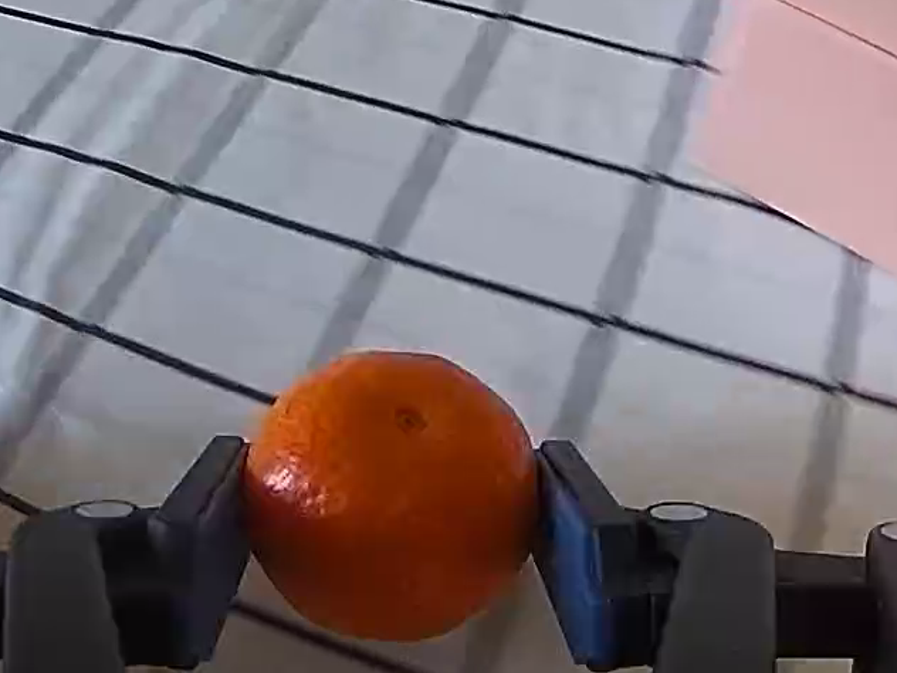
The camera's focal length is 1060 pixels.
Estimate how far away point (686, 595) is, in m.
0.079
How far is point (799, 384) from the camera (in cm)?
19.4
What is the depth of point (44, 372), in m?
0.203
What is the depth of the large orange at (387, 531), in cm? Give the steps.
Physical size ≈ 3.5 cm
Edges: (381, 640), (399, 352)
Size in pixels = √((399 - 381)² + (640 - 352)²) = 289 px
Depth = focal length × physical size / size in pixels = 1060 × 3.5 / 289 = 12.8 cm
